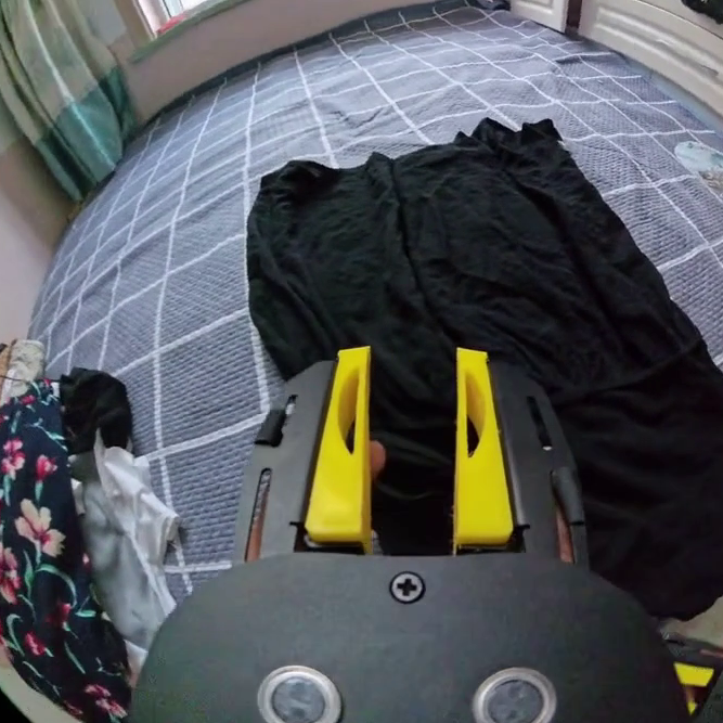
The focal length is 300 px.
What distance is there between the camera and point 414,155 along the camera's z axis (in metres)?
0.430

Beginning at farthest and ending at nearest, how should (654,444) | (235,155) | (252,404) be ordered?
(235,155)
(252,404)
(654,444)

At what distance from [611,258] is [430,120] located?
46.7 cm

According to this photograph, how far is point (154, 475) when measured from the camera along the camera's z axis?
367 millimetres

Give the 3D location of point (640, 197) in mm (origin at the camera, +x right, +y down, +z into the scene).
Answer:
(457, -280, 321)

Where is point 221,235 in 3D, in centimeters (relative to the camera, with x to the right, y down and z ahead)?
(-25.9, -22.1, 49.9)

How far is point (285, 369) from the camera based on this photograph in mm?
344

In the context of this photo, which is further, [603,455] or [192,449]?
[192,449]

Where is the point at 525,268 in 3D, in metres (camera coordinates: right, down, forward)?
(0.189, -0.110, 0.310)

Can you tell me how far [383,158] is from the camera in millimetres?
454

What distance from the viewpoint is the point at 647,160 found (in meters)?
0.344

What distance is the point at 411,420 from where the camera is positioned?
0.289 meters

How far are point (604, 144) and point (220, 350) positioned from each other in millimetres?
785

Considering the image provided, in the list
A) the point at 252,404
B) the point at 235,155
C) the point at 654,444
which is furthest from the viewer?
the point at 235,155

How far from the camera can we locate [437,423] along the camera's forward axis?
277 millimetres

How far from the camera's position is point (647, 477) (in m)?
0.206

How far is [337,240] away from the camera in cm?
42.0

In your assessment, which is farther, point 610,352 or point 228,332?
point 228,332

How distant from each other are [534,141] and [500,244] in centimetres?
27.3

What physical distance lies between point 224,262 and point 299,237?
138 mm

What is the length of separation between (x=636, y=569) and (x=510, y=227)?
0.436 meters

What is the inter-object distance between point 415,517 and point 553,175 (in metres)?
0.509

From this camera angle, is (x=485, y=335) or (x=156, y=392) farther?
(x=156, y=392)
